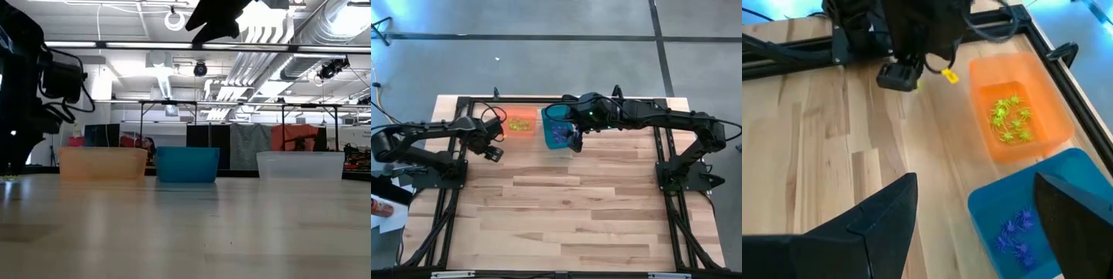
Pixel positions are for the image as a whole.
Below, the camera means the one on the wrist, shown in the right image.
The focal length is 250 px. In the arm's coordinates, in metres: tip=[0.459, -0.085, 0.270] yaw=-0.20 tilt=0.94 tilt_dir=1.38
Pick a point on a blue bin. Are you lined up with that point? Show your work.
Blue bin: pixel (1090, 182)
Spot straight below the gripper: (964, 263)
Gap right in the picture ≈ 0.181 m
Gap up in the picture ≈ 0.100 m
Picture right, in the arm's axes = (cos(yaw), sin(yaw)) = (cos(-0.20), sin(-0.20)) = (0.980, -0.199)
Picture up, in the arm's axes = (-sin(yaw), cos(yaw)) = (0.199, 0.980)
Move = gap right × picture right + gap up × picture up = 0.181 × (0.980, -0.199) + 0.100 × (0.199, 0.980) = (0.197, 0.062) m
New position = tip + move = (0.459, -0.085) + (0.197, 0.062) = (0.656, -0.023) m
Length of the move = √(0.197² + 0.062²) = 0.207 m
Lined up (within 0.02 m)? 0.207 ≥ 0.02, so no
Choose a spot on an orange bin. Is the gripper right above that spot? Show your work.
Orange bin: pixel (1042, 92)
Spot straight below the gripper: (964, 263)
Gap right in the picture ≈ 0.149 m
Gap up in the picture ≈ 0.285 m
Picture right, in the arm's axes = (cos(yaw), sin(yaw)) = (cos(-0.20), sin(-0.20)) = (0.980, -0.199)
Picture up, in the arm's axes = (-sin(yaw), cos(yaw)) = (0.199, 0.980)
Move = gap right × picture right + gap up × picture up = 0.149 × (0.980, -0.199) + 0.285 × (0.199, 0.980) = (0.203, 0.250) m
New position = tip + move = (0.459, -0.085) + (0.203, 0.250) = (0.662, 0.165) m
Length of the move = √(0.203² + 0.250²) = 0.322 m
Lined up (within 0.02 m)? 0.322 ≥ 0.02, so no
